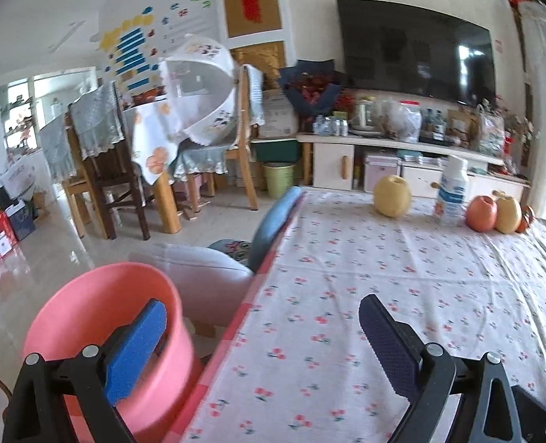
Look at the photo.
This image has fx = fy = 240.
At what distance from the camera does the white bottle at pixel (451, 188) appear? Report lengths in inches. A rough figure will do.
~14 inches
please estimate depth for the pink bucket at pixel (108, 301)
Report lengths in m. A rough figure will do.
~0.26 metres
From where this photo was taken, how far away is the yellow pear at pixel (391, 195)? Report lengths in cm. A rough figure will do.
~41 centimetres
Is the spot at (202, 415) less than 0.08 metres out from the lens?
no
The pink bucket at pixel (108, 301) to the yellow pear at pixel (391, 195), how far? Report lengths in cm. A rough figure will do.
~49 centimetres
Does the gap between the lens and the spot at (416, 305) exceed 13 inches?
no
